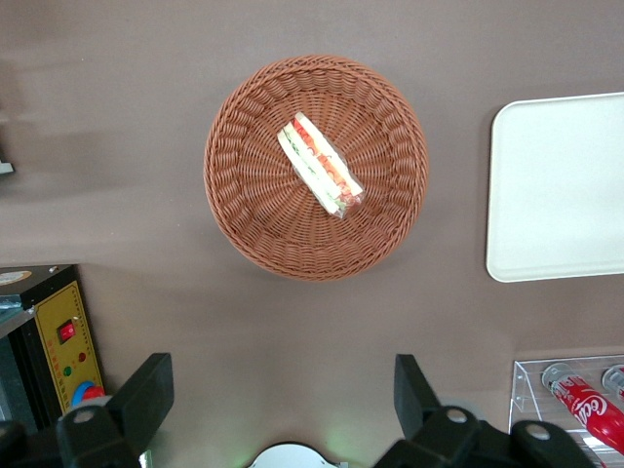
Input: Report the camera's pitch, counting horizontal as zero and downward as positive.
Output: 75°
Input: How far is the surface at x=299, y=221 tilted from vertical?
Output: 89°
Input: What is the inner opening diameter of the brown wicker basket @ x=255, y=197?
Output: 0.27 m
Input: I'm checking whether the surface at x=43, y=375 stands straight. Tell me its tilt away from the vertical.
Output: 2°
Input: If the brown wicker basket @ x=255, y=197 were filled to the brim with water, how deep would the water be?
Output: 0.04 m
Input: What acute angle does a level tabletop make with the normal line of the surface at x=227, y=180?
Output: 31°
